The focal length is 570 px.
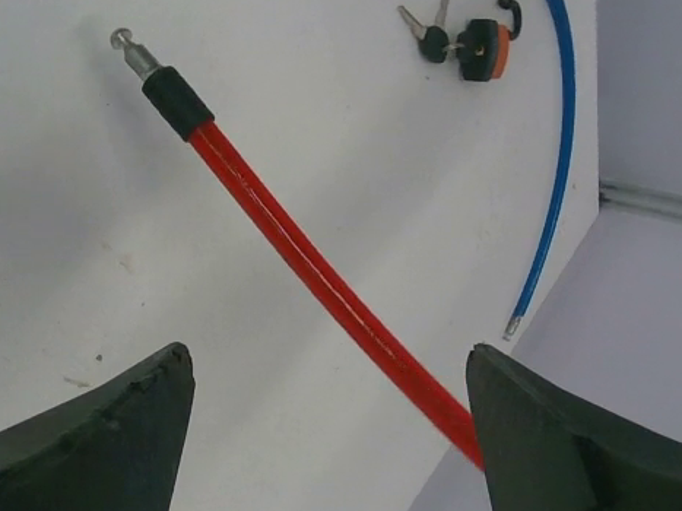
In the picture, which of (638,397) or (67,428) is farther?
(638,397)

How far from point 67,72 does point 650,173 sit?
0.814 meters

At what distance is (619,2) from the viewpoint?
68.5 cm

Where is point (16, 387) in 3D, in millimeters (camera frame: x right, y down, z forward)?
(-155, 63, 266)

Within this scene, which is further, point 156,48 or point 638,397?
point 638,397

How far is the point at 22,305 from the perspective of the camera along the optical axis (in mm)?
259

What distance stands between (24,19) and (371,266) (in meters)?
0.288

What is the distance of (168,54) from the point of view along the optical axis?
0.917ft

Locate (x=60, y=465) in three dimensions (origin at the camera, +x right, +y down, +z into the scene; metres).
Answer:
(-0.038, 0.028, 0.075)

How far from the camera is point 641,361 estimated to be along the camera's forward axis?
2.320 feet

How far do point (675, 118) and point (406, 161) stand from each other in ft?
1.625

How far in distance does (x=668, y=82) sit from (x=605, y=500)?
78.4 centimetres

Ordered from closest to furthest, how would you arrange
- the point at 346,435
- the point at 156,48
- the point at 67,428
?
1. the point at 67,428
2. the point at 156,48
3. the point at 346,435

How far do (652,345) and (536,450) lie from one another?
0.722 m

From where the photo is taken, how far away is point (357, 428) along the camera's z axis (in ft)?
1.669

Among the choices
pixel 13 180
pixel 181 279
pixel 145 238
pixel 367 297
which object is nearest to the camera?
pixel 13 180

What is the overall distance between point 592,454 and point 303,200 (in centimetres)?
31.0

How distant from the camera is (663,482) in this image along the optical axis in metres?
0.061

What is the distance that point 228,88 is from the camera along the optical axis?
0.309m

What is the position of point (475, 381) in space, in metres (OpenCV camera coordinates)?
(0.034, 0.032, 0.142)

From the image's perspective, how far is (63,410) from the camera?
94mm

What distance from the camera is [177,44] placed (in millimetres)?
281

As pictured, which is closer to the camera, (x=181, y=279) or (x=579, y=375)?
(x=181, y=279)
